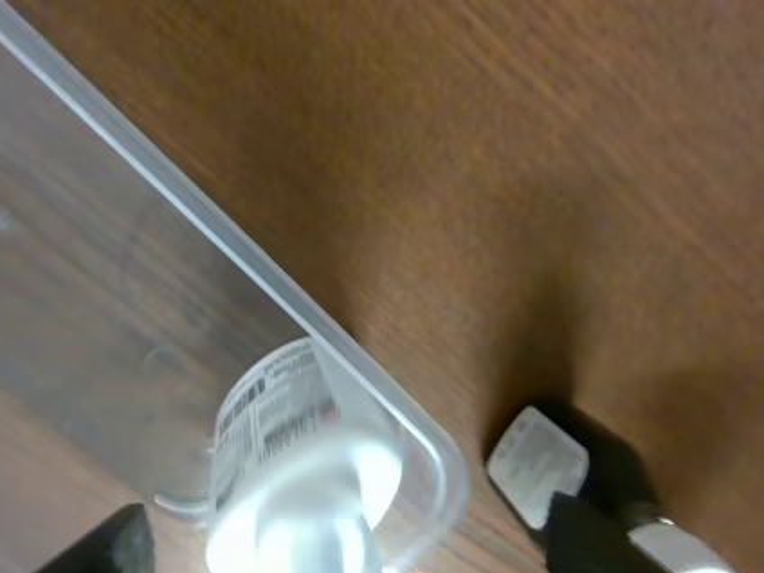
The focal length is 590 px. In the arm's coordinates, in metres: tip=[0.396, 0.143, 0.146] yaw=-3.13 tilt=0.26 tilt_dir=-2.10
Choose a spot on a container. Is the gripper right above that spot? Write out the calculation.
Container: pixel (20, 305)
Going straight down, the gripper lands at: (278, 331)
Gap right in the picture ≈ -0.102 m
Gap up in the picture ≈ 0.013 m
Picture right, in the arm's axes = (cos(yaw), sin(yaw)) = (cos(-3.13), sin(-3.13)) = (-1.000, -0.012)
Picture up, in the arm's axes = (-sin(yaw), cos(yaw)) = (0.012, -1.000)
Move = gap right × picture right + gap up × picture up = -0.102 × (-1.000, -0.012) + 0.013 × (0.012, -1.000) = (0.102, -0.012) m
Target = tip + move = (0.396, 0.143) + (0.102, -0.012) = (0.498, 0.131) m
Length of the move = √(0.102² + (-0.012)²) = 0.103 m
Lined up (within 0.02 m)? 0.103 ≥ 0.02, so no
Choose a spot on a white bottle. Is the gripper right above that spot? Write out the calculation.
White bottle: pixel (305, 465)
Going straight down, the gripper lands at: (278, 331)
Gap right in the picture ≈ 0.001 m
Gap up in the picture ≈ -0.010 m
Picture right, in the arm's axes = (cos(yaw), sin(yaw)) = (cos(-3.13), sin(-3.13)) = (-1.000, -0.012)
Picture up, in the arm's axes = (-sin(yaw), cos(yaw)) = (0.012, -1.000)
Move = gap right × picture right + gap up × picture up = 0.001 × (-1.000, -0.012) + (-0.010) × (0.012, -1.000) = (-0.001, 0.010) m
Target = tip + move = (0.396, 0.143) + (-0.001, 0.010) = (0.395, 0.153) m
Length of the move = √((-0.001)² + 0.010²) = 0.010 m
Lined up (within 0.02 m)? 0.010 < 0.02, so yes
